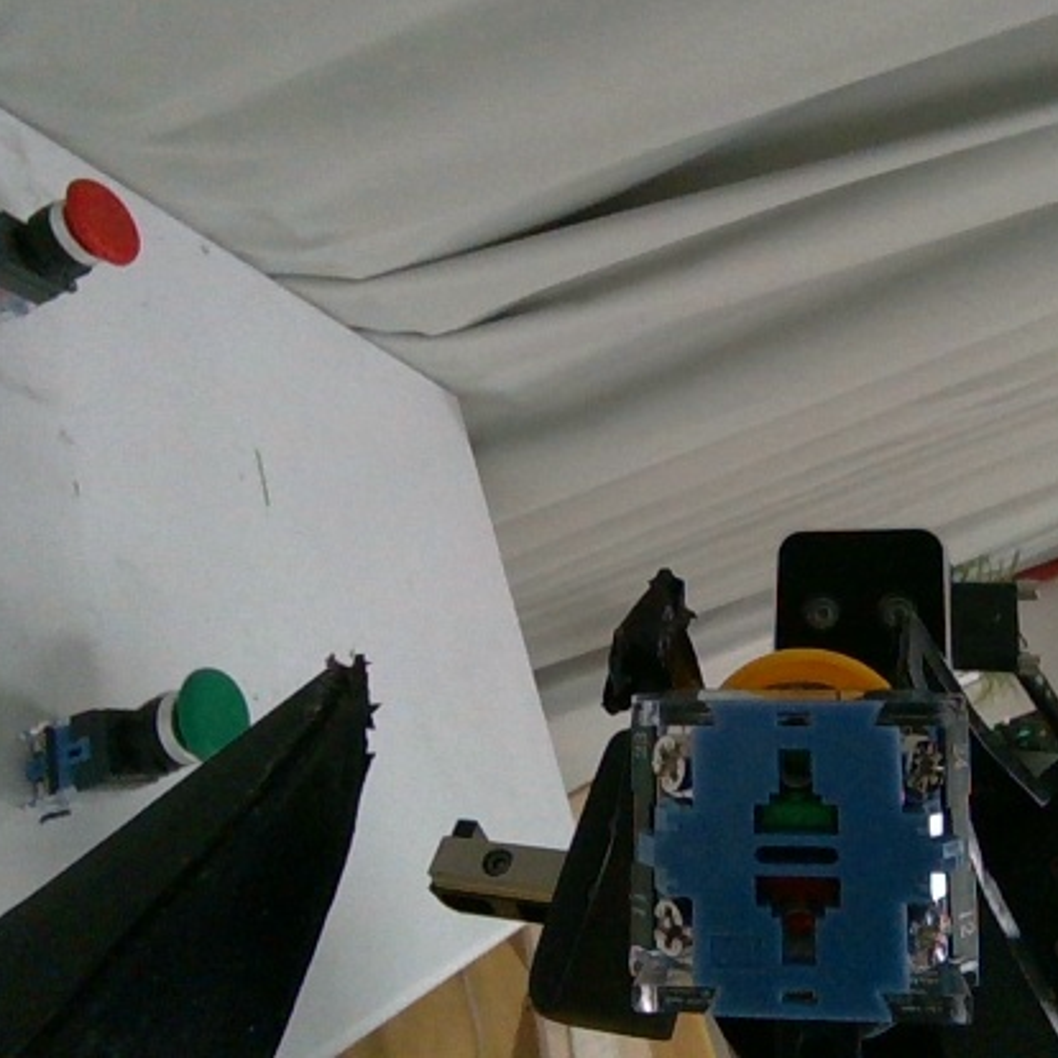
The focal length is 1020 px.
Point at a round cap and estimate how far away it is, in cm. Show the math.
Pixel: (213, 714)
Endpoints: (177, 732), (239, 687)
Apparent span = √((239 − 177)² + (732 − 687)²) = 77 px
Actual span ≈ 3.0 cm
Depth = focal length × actual span ÷ apparent span = 1020 × 3.0 ÷ 77 = 39.7 cm
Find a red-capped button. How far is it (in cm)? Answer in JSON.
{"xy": [100, 221], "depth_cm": 42.3}
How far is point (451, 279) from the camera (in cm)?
74.6
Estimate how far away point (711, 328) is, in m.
0.95
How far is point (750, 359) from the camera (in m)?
1.01
